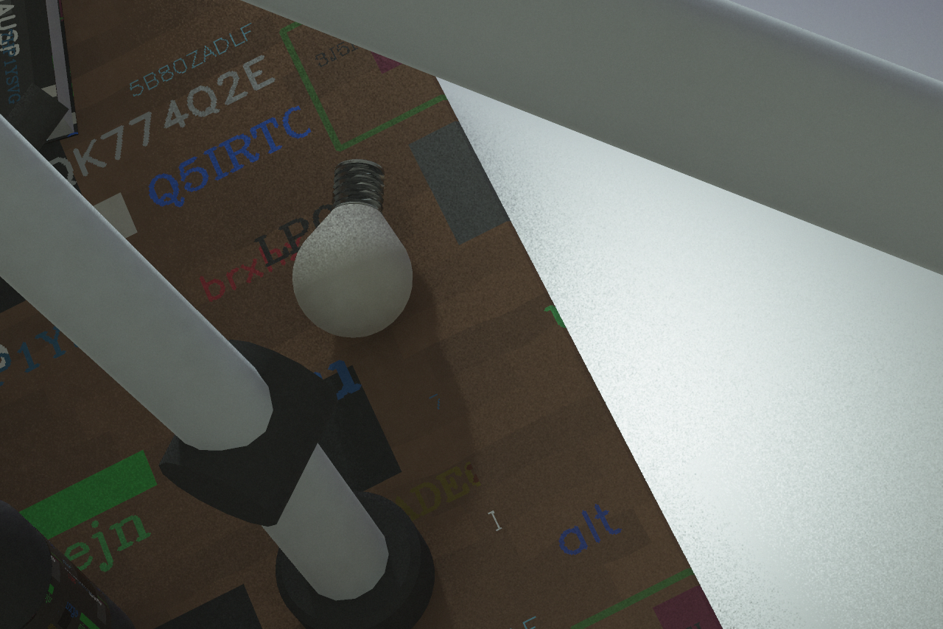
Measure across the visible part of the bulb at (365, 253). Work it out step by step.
Real span ≈ 5.2 cm
Edge pixels: (313, 230), (412, 274)
Apparent span = sqrt((412 - 313)^2 + (274 - 230)^2) = 108 px
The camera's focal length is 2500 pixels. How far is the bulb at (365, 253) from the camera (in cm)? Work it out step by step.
Depth = focal length * real span / apparent span = 2500 * 5.2 / 108 = 120.4 cm
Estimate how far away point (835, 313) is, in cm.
221.1
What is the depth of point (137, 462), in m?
1.241
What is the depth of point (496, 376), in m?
1.218
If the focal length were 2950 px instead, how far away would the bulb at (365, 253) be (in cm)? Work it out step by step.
Depth = focal length * real span / apparent span = 2950 * 5.2 / 108 = 142.0 cm
